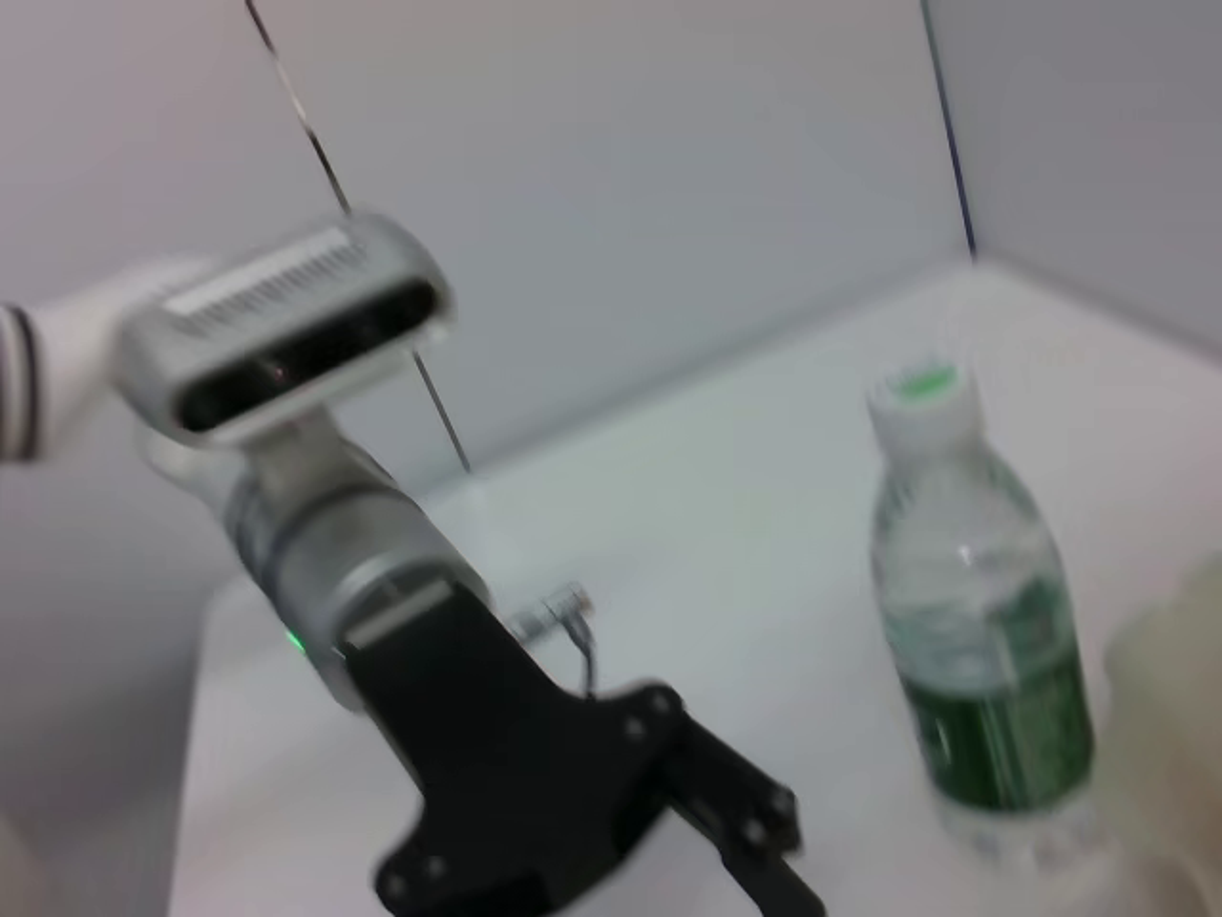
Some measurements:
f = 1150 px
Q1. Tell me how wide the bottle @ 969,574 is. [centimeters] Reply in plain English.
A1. The true width of the bottle @ 969,574 is 5.7 cm.

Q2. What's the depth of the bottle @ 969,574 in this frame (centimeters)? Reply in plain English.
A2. The camera sees the bottle @ 969,574 at a depth of 35.2 cm.

